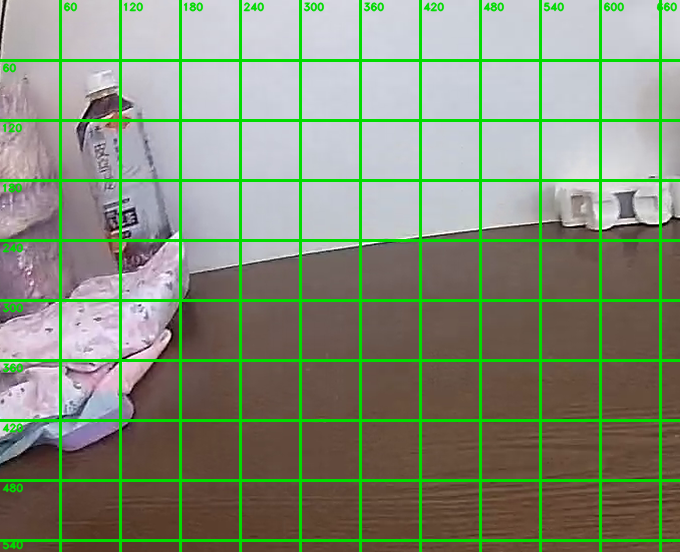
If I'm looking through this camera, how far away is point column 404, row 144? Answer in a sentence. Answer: The z-distance from the camera to point column 404, row 144 is 0.636 m.
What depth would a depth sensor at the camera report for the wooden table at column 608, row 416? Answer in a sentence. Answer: The distance between the lens and the wooden table at column 608, row 416 is 0.306 m.
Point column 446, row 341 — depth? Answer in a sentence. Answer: The camera sees point column 446, row 341 at a depth of 0.426 m.
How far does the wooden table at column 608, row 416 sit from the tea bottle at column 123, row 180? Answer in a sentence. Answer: Between the tea bottle at column 123, row 180 and the wooden table at column 608, row 416, the distance is 0.505 m.
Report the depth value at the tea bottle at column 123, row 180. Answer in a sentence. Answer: The z-distance from the camera to the tea bottle at column 123, row 180 is 0.670 m.
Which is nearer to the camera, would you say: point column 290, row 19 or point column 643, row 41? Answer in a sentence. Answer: In the depth comparison of point column 290, row 19 and point column 643, row 41, the closer one is point column 643, row 41.
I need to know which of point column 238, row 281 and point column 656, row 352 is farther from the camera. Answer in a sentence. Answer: Of point column 238, row 281 and point column 656, row 352, the one farther from the camera is point column 238, row 281.
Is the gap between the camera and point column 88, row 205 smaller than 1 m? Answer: Yep
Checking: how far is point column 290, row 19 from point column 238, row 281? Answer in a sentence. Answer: The real-world distance between point column 290, row 19 and point column 238, row 281 is approximately 0.233 m.
